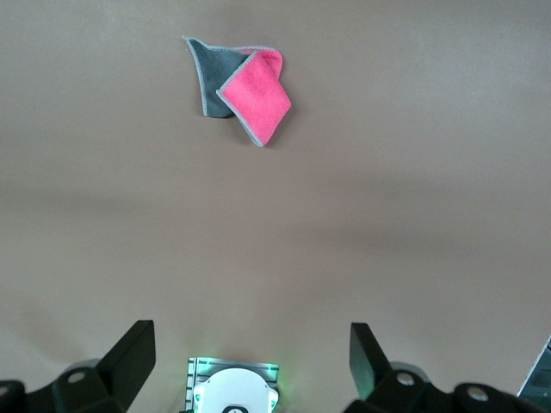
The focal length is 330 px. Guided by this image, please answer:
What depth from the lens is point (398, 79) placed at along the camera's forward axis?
520 millimetres

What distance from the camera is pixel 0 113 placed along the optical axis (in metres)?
0.520

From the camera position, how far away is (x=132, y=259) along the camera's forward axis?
0.614 metres

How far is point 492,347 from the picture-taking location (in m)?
0.713

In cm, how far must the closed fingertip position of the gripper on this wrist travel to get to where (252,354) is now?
59.5

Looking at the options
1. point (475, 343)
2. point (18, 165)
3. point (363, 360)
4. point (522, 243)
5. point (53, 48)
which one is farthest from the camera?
point (475, 343)

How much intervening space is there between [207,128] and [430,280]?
50.3 cm

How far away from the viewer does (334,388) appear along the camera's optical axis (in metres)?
0.743

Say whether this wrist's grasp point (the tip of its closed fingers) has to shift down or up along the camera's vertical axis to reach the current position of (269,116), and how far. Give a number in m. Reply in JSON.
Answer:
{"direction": "up", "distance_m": 0.200}

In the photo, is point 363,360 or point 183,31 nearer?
point 363,360

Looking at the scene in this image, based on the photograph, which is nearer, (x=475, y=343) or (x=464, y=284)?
(x=464, y=284)

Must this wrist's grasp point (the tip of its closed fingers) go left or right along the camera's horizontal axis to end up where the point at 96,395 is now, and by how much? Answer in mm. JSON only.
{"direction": "left", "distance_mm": 42}

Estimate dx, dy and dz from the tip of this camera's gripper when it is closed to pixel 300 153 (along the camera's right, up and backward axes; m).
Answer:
(0.049, 0.150, -0.393)

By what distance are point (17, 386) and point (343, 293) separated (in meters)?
0.603

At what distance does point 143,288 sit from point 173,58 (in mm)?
418

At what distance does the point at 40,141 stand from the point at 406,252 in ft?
2.174

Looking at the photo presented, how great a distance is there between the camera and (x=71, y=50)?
49.3 cm

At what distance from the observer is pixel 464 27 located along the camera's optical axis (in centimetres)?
49.7

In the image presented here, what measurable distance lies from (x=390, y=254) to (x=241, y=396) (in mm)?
413

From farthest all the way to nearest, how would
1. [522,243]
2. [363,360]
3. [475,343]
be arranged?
1. [475,343]
2. [522,243]
3. [363,360]

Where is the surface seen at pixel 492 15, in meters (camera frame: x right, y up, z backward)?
(0.320, 0.287, -0.493)

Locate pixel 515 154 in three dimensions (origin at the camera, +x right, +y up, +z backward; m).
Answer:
(0.408, 0.092, -0.566)

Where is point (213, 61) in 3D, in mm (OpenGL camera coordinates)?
(-96, 221, -501)

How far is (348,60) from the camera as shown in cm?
51.0

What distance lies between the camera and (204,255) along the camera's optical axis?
616 millimetres

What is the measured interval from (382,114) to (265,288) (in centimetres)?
37.8

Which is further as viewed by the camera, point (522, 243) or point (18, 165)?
point (522, 243)
